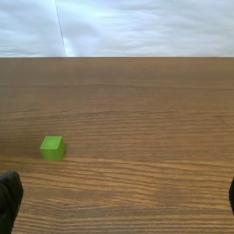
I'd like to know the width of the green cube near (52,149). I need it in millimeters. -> 36 millimeters
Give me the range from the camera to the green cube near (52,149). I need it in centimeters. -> 31.4 centimeters
